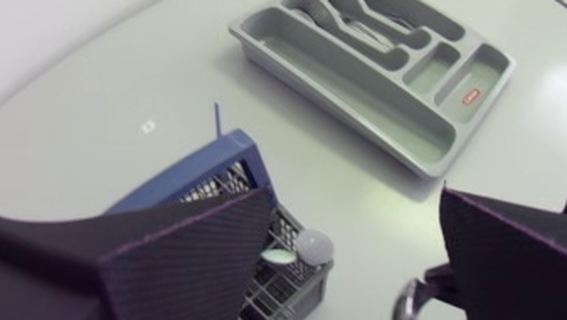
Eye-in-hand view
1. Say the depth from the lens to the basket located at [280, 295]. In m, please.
~0.263 m
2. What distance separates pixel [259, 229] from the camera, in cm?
~10.7 cm
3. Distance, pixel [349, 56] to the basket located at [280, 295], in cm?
~34.6 cm
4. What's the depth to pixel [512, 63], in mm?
~500 mm
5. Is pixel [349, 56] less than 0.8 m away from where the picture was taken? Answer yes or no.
yes
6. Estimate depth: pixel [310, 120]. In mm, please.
~495 mm
